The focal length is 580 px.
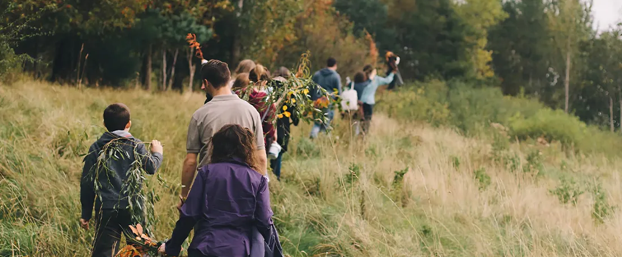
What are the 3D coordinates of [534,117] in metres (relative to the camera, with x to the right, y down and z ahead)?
(7.39, -0.37, 19.12)

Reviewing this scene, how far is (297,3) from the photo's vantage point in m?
21.5

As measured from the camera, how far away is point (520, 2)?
49.5 metres

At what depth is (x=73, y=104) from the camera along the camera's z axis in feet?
33.4

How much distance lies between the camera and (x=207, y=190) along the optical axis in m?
3.14

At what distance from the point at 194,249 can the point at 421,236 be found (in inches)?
112

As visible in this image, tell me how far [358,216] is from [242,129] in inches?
101

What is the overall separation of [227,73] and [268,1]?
57.1ft

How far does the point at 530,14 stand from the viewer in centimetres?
4764

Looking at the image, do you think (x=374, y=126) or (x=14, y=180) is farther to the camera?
(x=374, y=126)

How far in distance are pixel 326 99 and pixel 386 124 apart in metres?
8.23

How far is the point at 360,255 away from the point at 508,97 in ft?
85.0

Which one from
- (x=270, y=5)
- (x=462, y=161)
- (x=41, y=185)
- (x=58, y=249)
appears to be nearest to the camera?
(x=58, y=249)

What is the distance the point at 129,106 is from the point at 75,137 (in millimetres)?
3886

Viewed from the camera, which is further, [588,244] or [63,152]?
[63,152]

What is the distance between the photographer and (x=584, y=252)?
470 cm

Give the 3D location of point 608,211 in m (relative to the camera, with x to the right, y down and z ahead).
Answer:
(3.17, 0.88, 6.17)

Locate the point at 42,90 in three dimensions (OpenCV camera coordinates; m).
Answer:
(-5.09, -0.72, 10.90)

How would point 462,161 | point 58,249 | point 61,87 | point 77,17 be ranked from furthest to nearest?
point 77,17
point 61,87
point 462,161
point 58,249

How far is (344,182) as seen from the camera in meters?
6.34

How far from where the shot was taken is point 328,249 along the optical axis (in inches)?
199

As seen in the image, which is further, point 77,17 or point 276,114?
point 77,17

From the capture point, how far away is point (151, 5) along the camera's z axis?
18685 mm
